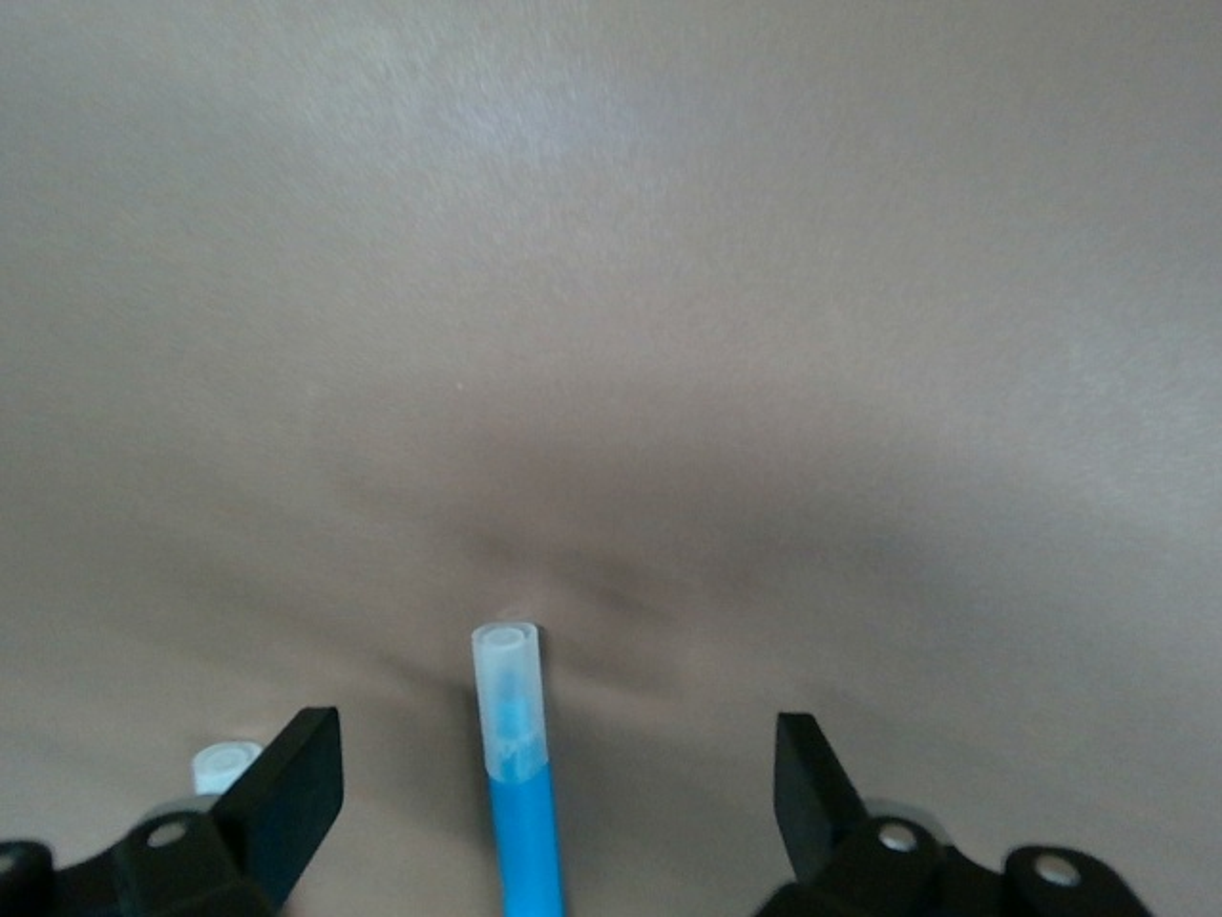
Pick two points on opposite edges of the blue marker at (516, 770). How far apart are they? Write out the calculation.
Physical span: about 1.5 cm
Opposite edges: (487, 773), (548, 767)
Span in the image = sqrt((548 - 487)^2 + (773 - 767)^2) = 61 px
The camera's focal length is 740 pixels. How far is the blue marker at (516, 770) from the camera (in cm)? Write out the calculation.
Depth = focal length * physical span / span in the image = 740 * 1.5 / 61 = 18.2 cm
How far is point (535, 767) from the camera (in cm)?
17.7
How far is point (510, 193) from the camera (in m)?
0.157
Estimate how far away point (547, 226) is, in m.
0.158
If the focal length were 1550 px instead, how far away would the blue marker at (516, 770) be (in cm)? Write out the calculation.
Depth = focal length * physical span / span in the image = 1550 * 1.5 / 61 = 38.1 cm
